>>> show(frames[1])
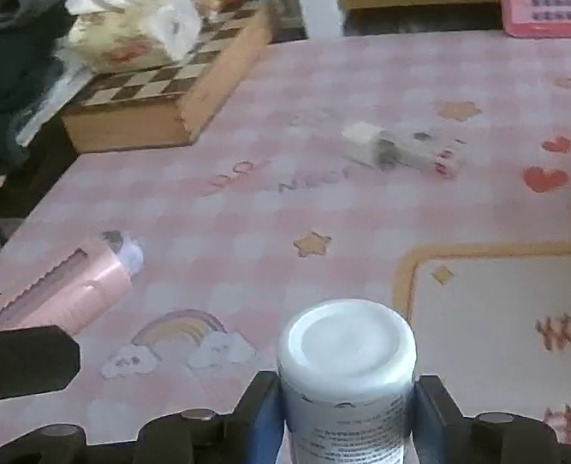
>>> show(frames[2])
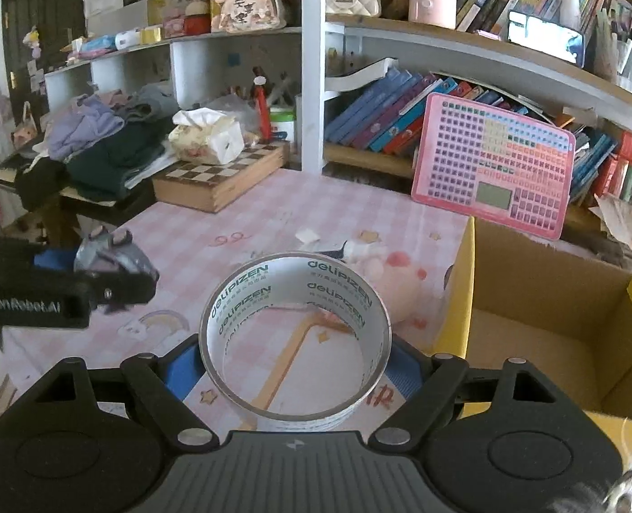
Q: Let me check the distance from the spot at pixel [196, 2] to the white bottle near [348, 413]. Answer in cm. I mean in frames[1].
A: roughly 71 cm
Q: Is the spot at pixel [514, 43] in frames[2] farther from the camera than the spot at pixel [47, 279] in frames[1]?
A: yes
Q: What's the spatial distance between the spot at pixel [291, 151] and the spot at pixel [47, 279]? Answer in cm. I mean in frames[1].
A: roughly 39 cm
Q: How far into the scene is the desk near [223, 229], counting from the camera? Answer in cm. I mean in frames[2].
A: roughly 51 cm
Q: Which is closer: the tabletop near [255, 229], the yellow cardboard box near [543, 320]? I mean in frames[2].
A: the yellow cardboard box
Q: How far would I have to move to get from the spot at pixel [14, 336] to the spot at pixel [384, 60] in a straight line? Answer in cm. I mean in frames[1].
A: roughly 58 cm
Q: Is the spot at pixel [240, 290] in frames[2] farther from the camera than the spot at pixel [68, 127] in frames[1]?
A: no
